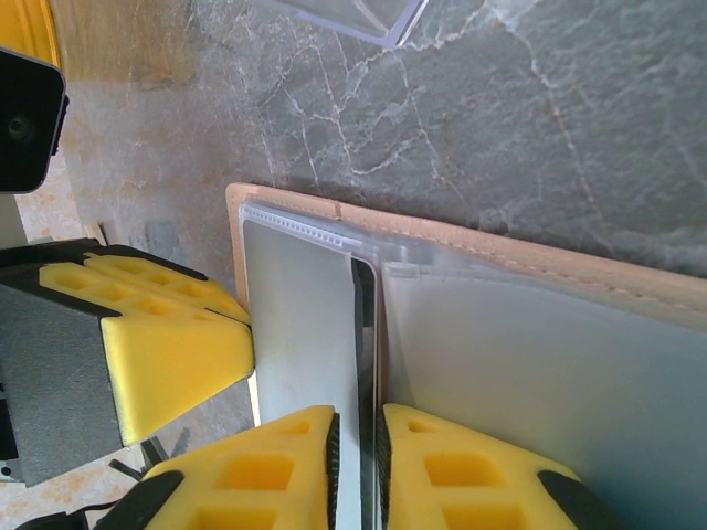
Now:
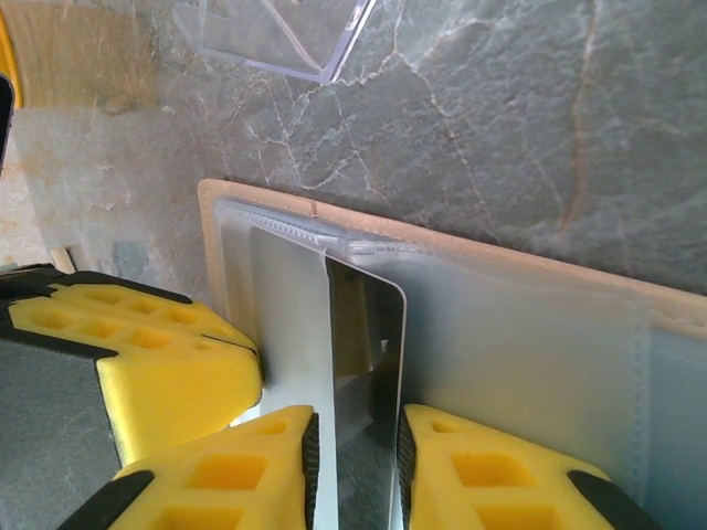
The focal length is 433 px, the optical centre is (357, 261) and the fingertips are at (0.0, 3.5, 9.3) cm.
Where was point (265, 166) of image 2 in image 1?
[310, 146]
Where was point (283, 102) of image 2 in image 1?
[335, 71]
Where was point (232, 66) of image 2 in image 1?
[277, 31]
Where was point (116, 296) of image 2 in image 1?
[140, 268]
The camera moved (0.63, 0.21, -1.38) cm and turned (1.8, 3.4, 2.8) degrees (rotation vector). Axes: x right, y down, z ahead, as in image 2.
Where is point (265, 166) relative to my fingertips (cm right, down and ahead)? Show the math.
Same point in image 1: (310, 146)
Lens distortion: small
With the camera's turn undone = (310, 146) rotated by (-1.8, -3.4, -2.8) degrees = (279, 163)
Parallax in x = 279 − 265 = 14 px
Pixels from centre = 279 − 357 = -78 px
Depth = (focal length × move right − pixels from centre × move ahead) ÷ parallax = (433 × 0.63 − (-78) × (-1.38)) ÷ 14 = (272.79 − 107.64) ÷ 14 = 165.15 ÷ 14 = 11.8 cm
Right of the camera = (x − centre x) × depth ÷ focal length = (265 − 357) × 11.8 ÷ 433 = -2.5 cm
Down from the camera = (y − centre y) × depth ÷ focal length = (166 − 261) × 11.8 ÷ 433 = -2.6 cm
Offset = (right, down, depth) − fingertips = (-2.5, -2.6, 11.8) − (0.0, 3.5, 9.3) = (-2.5, -6.1, 2.5) cm
Would closing now pinch that exact spot? no
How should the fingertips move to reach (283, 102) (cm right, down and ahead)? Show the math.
Same point in image 1: (335, 71)
Lens distortion: small
With the camera's turn undone = (335, 71) rotated by (-1.8, -3.4, -2.8) degrees = (301, 88)
Parallax in x = 301 − 283 = 18 px
Pixels from centre = 301 − 357 = -56 px
Depth = (focal length × move right − pixels from centre × move ahead) ÷ parallax = (433 × 0.63 − (-56) × (-1.38)) ÷ 18 = (272.79 − 77.28) ÷ 18 = 195.51 ÷ 18 = 10.9 cm
Right of the camera = (x − centre x) × depth ÷ focal length = (283 − 357) × 10.9 ÷ 433 = -1.9 cm
Down from the camera = (y − centre y) × depth ÷ focal length = (102 − 261) × 10.9 ÷ 433 = -4.0 cm
Offset = (right, down, depth) − fingertips = (-1.9, -4.0, 10.9) − (0.0, 3.5, 9.3) = (-1.9, -7.5, 1.6) cm
Would closing now pinch that exact spot? no
